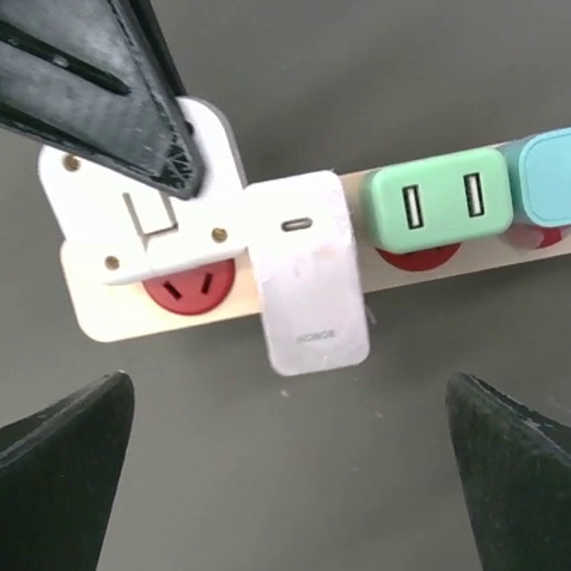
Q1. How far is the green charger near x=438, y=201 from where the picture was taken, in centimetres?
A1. Roughly 16.2 cm.

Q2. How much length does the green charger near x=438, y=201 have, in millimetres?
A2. 43 mm.

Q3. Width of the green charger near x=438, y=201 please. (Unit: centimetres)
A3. I'd estimate 2.5 cm.

